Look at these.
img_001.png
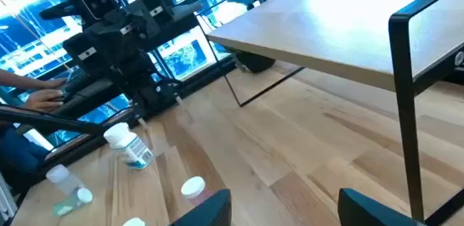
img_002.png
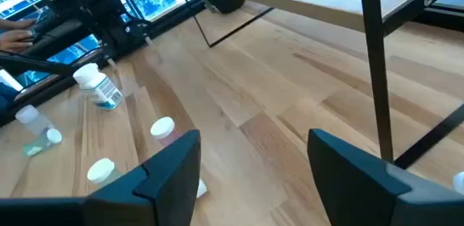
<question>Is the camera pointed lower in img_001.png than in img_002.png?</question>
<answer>no</answer>
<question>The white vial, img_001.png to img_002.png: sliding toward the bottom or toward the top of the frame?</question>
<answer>toward the top</answer>
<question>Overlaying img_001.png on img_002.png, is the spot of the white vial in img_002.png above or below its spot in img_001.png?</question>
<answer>above</answer>
